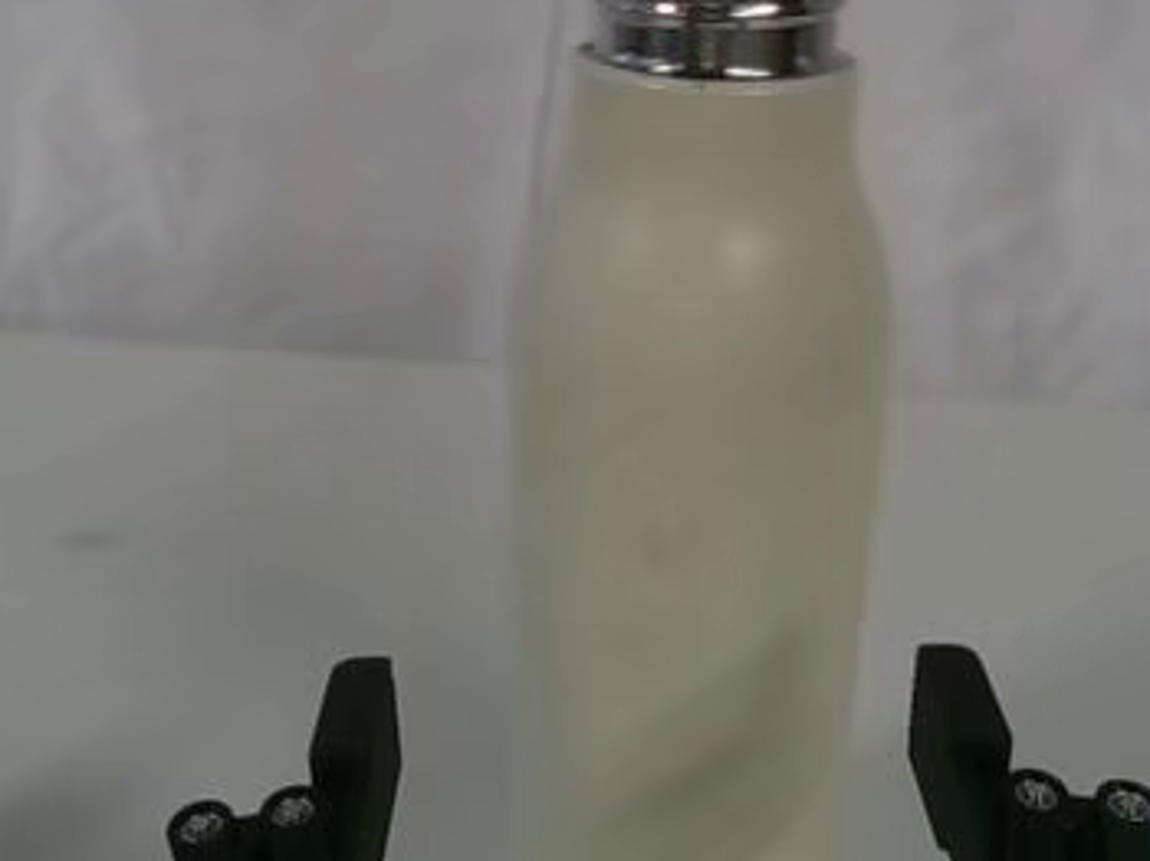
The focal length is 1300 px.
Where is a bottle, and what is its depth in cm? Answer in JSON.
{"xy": [701, 303], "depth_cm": 19.4}
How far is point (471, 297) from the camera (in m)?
0.641
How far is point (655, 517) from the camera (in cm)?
20.6
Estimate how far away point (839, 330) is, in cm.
19.9
